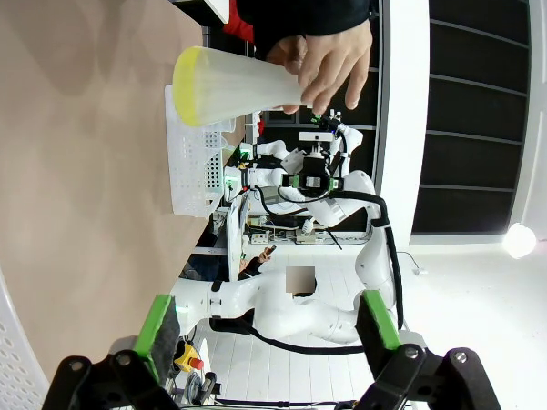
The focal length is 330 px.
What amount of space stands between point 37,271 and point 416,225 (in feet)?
17.418

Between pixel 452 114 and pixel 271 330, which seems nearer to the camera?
pixel 271 330

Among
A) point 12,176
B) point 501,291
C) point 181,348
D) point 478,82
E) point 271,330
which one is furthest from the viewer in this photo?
point 478,82

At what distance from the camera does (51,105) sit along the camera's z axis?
0.264 m

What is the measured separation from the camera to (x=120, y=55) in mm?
400

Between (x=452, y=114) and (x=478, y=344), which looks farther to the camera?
(x=452, y=114)

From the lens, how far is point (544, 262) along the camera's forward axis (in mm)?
4054

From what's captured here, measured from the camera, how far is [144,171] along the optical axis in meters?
0.519

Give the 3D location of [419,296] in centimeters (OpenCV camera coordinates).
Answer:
(185.5, 116.2, 379.9)

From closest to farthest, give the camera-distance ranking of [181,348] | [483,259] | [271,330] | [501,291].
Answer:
[271,330]
[181,348]
[501,291]
[483,259]

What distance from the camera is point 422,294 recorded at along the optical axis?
384.0 cm

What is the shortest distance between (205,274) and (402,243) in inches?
140.26

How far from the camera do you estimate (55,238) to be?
28.3 cm

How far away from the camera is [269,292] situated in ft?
2.999

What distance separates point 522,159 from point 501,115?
0.931 metres

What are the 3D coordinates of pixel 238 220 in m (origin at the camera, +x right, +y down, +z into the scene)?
(-0.241, 0.105, 2.230)

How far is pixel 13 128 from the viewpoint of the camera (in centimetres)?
21.2

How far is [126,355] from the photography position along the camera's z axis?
93 mm

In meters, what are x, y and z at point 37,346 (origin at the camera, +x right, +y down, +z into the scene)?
(-0.222, 0.134, 0.233)

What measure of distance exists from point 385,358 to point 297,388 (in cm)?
309.6

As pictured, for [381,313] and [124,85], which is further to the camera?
[124,85]

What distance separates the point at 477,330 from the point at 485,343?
0.224m

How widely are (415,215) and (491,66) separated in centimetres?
265.2
